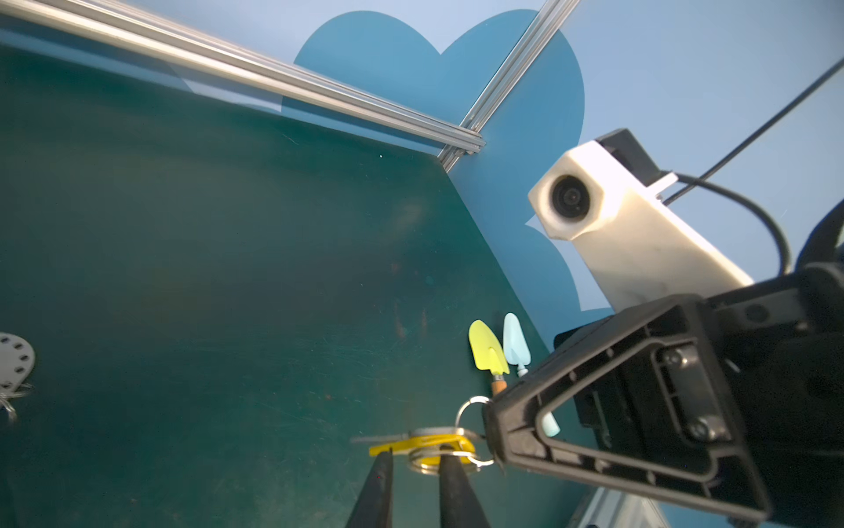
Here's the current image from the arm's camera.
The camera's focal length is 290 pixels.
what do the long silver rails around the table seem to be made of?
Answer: aluminium or similar metal
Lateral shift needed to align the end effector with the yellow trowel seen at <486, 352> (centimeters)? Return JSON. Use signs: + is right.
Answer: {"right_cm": 11.6}
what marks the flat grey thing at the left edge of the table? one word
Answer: holes
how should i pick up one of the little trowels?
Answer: grip it by its handle rather than the blade.
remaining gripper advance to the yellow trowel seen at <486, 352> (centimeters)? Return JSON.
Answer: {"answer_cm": 31.4}
